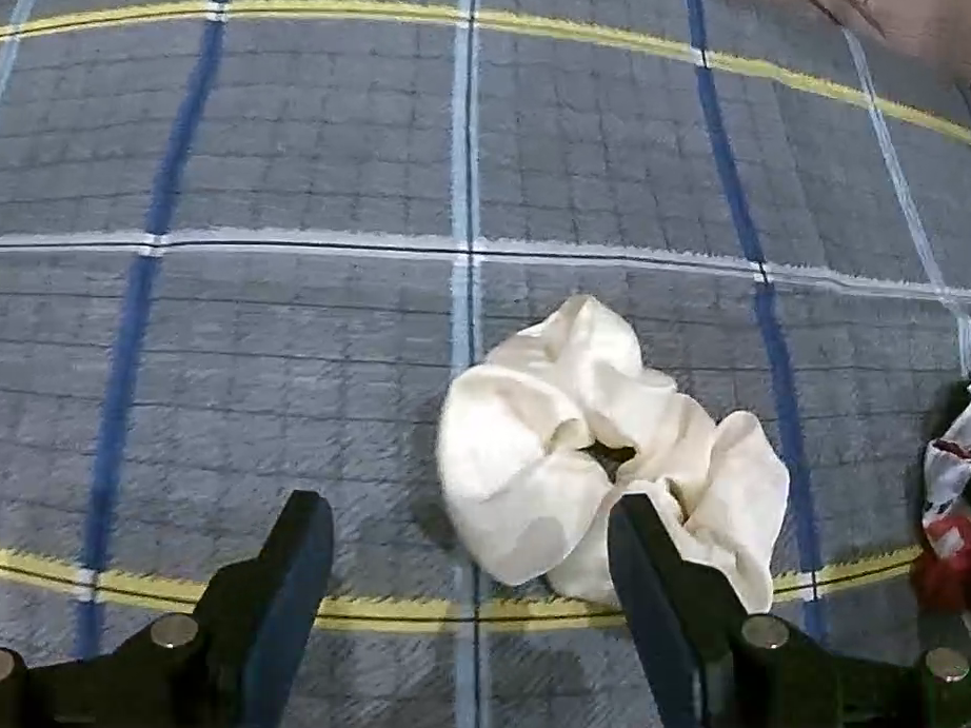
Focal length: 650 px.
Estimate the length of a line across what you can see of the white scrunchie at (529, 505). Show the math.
Actual size ≈ 7.2 cm
Edge pixels: (593, 601), (631, 329)
Apparent size = √((631 − 593)² + (601 − 329)²) = 275 px
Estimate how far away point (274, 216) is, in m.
0.200
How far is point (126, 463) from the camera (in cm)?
16.1
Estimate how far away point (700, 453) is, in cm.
15.4
